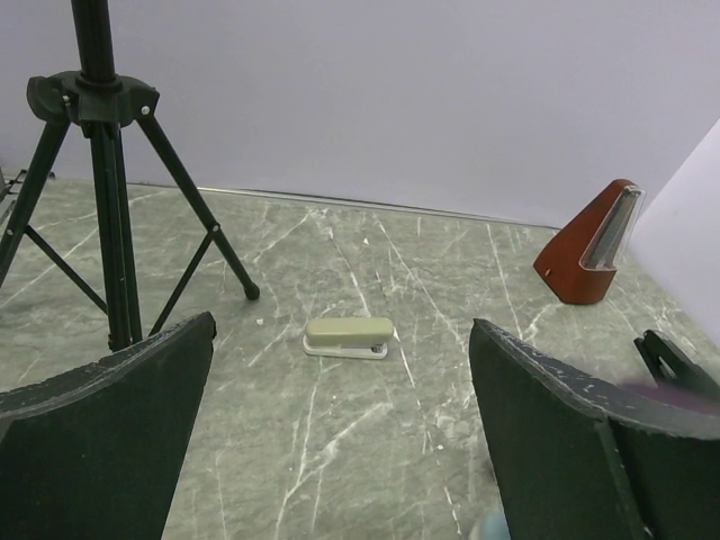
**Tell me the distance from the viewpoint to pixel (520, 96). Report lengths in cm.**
73.8

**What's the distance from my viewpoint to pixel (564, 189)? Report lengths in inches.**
35.0

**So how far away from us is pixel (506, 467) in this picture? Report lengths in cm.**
11.1

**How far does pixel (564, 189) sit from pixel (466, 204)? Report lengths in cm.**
20.4

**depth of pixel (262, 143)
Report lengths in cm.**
72.4

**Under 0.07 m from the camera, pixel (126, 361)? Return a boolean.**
false

